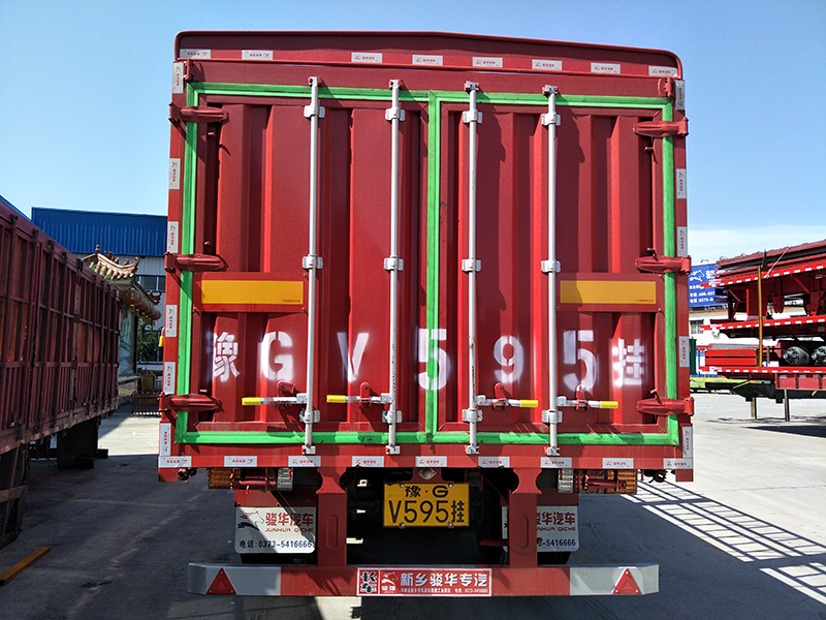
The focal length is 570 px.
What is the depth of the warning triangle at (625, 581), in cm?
289.0
